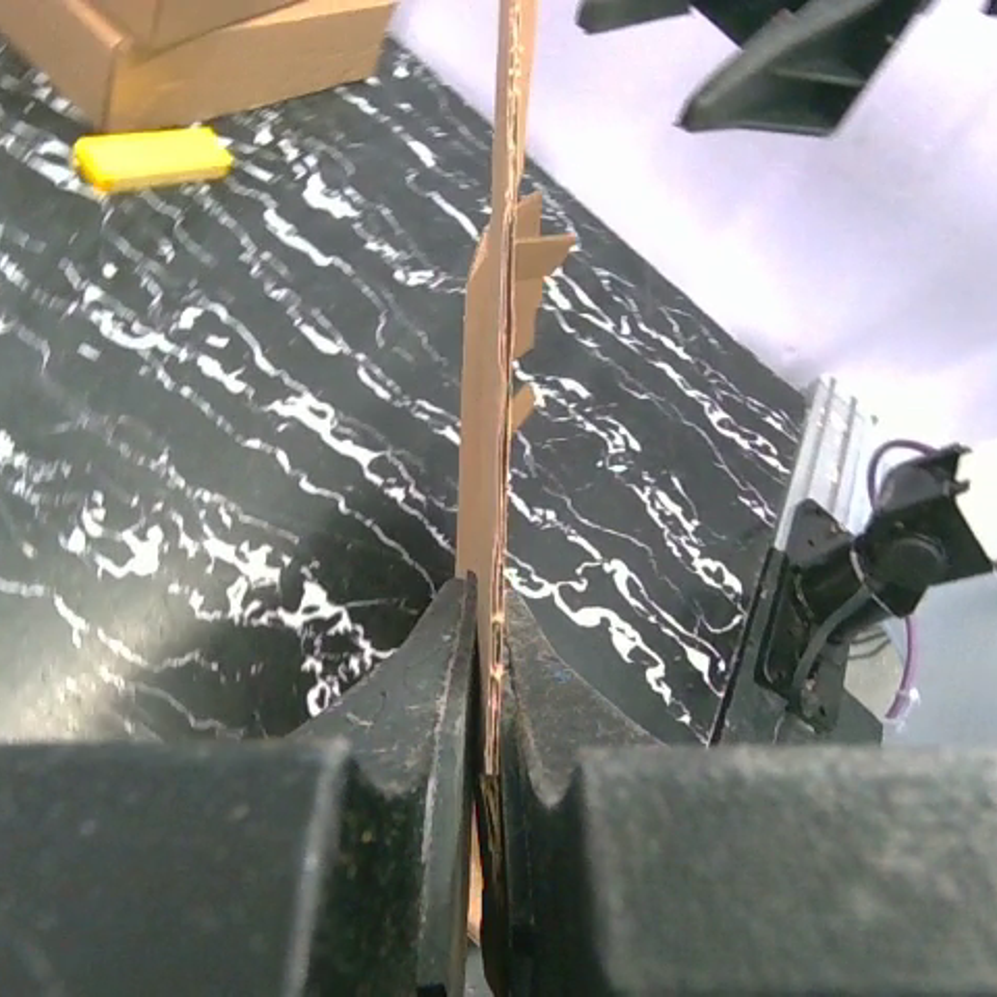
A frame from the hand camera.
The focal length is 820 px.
[request] From the camera's point of view, is the yellow block or the thin brown corrugated-cardboard paper box @ (308, 46) farther away?
[reply] the thin brown corrugated-cardboard paper box
[request] The yellow block length?
[reply] 9.2 cm
[request] Compute the norm of the vector from the yellow block @ (138, 160) to the thin brown corrugated-cardboard paper box @ (308, 46).
[reply] 17.5 cm
